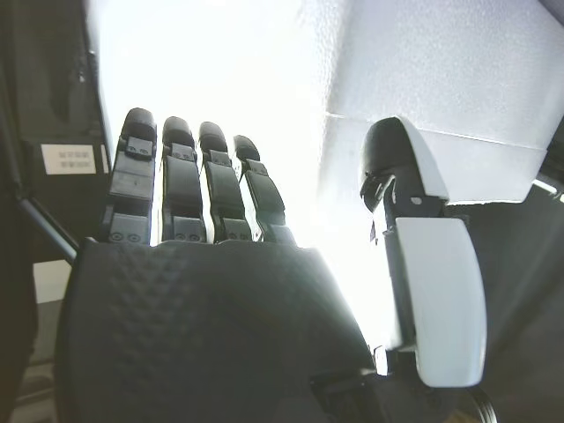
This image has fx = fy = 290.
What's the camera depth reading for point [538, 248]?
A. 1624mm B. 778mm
B.
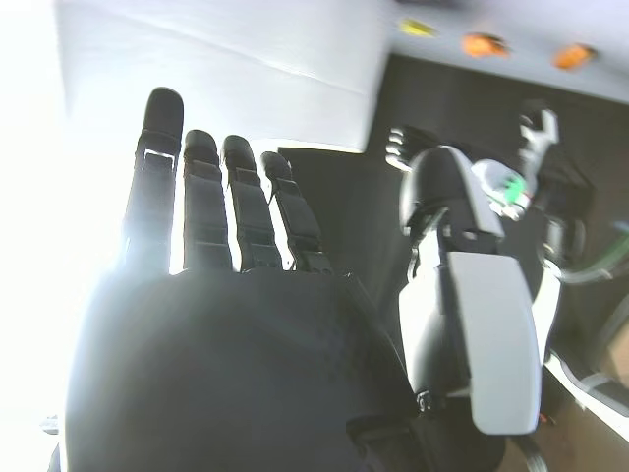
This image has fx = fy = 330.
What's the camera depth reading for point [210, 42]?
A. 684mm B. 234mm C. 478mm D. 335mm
B.
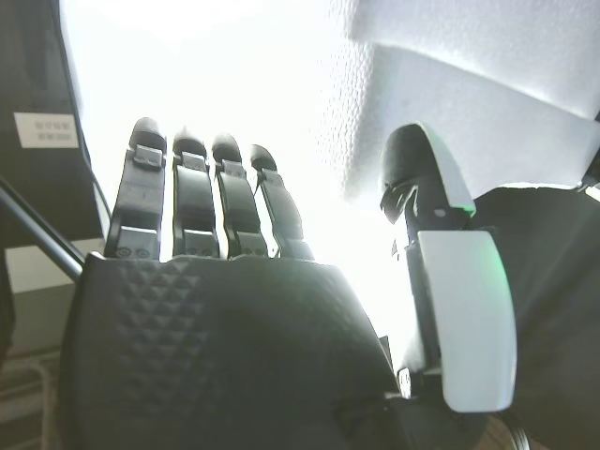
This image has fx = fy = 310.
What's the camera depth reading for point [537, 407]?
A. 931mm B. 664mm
A.
